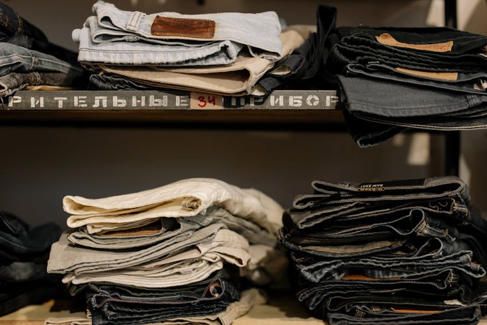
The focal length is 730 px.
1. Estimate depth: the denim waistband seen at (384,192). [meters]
0.923m.
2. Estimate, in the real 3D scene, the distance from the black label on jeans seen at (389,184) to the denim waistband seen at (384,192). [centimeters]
1.2cm.
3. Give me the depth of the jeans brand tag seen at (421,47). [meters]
0.930m.
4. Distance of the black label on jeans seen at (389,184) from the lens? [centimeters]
91.7cm.
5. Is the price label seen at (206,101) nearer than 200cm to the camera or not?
Yep.
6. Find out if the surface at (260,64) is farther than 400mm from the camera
Yep.
